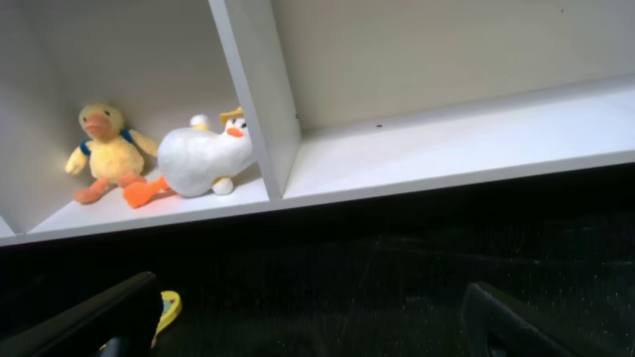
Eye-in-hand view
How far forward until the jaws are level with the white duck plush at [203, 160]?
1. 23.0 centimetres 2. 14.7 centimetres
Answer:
1.
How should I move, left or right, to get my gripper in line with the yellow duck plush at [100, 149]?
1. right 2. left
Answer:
2.
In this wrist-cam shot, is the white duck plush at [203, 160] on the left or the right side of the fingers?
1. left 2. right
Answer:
1.
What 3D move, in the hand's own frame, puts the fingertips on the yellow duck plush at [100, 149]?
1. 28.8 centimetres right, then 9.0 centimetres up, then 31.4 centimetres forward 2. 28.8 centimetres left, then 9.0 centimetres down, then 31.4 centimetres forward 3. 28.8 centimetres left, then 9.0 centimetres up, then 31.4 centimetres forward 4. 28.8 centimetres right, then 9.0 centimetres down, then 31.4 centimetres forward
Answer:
2.
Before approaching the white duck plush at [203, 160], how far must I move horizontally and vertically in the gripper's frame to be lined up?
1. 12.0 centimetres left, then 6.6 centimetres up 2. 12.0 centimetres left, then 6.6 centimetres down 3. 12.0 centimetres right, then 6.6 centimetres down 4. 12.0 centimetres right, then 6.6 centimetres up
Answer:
2.
